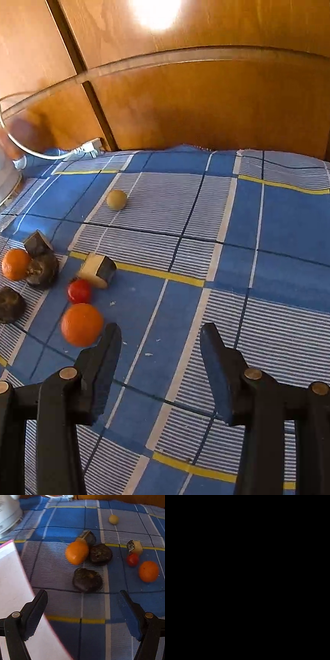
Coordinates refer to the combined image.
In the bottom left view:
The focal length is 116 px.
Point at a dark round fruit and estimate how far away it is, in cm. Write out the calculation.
Position in the image: (100, 554)
Endpoints: (88, 554), (112, 554)
Size in pixels = 112 - 88 = 24 px
Physical size: about 4.3 cm
Distance from the camera = focal length * physical size / size in pixels = 116 * 4.3 / 24 = 20.8 cm
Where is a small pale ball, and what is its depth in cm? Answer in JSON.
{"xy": [113, 519], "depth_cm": 27.9}
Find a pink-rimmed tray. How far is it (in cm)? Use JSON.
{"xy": [7, 572], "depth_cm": 19.9}
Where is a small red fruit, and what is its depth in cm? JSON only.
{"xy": [132, 560], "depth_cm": 20.4}
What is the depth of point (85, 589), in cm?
16.1
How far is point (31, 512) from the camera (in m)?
0.334
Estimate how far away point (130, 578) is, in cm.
20.0
